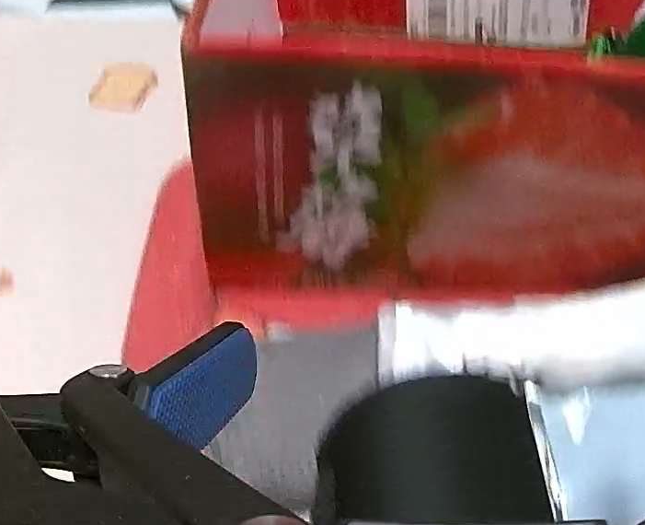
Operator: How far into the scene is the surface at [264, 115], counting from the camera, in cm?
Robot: 25.0 cm.
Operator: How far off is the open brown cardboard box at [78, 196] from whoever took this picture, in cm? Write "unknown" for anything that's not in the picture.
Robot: unknown
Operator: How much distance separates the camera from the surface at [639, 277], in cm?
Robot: 31.7 cm.
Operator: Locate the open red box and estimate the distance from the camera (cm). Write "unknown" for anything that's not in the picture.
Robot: [507, 172], 26.7 cm
